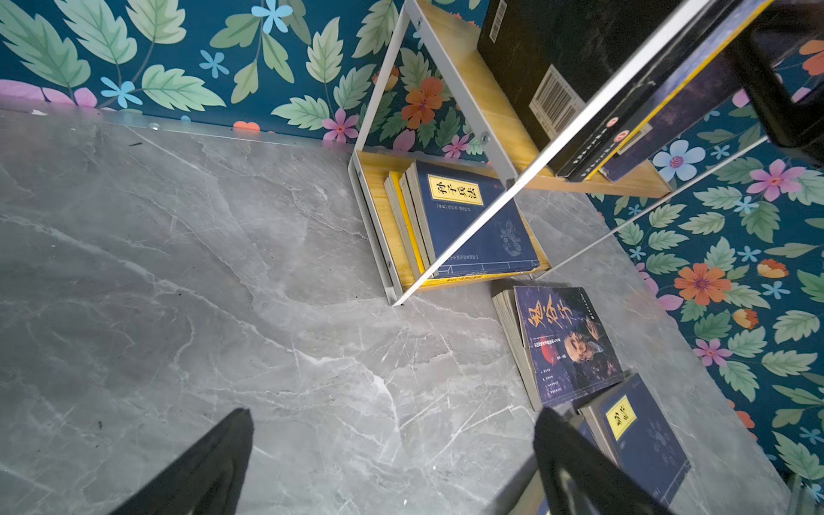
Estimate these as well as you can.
### How far is the navy book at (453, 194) from the closed-fingertip point along each camera axis (x right, y down, z forward)? Report x, y, z in centimeters, measured from the fingertips.
(7.2, -12.8, 26.3)

